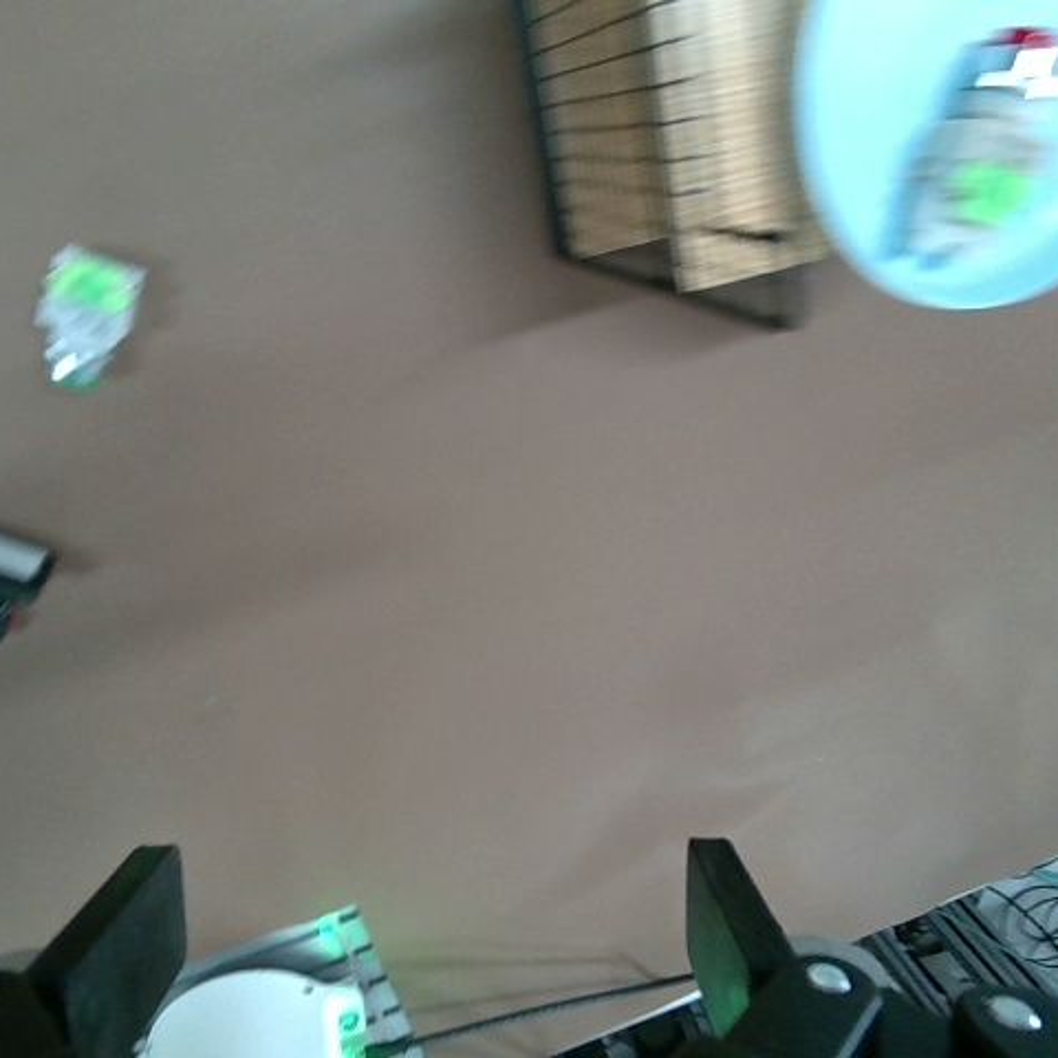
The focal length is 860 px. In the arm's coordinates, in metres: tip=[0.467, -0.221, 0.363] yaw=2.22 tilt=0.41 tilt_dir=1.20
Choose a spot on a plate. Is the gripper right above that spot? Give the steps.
Plate: pixel (880, 65)
Spot straight below the gripper: (331, 385)
Gap right in the image ≈ 0.218 m
Gap up in the image ≈ 0.151 m
Image right, in the arm's axes = (cos(yaw), sin(yaw)) = (cos(2.22), sin(2.22)) = (-0.605, 0.797)
Image up, in the arm's axes = (-sin(yaw), cos(yaw)) = (-0.797, -0.605)
Move = gap right × image right + gap up × image up = 0.218 × (-0.605, 0.797) + 0.151 × (-0.797, -0.605) = (-0.252, 0.082) m
Target = tip + move = (0.467, -0.221) + (-0.252, 0.082) = (0.215, -0.139) m
Distance to move = √((-0.252)² + 0.082²) = 0.265 m
Lined up (within 0.02 m)? 0.265 ≥ 0.02, so no
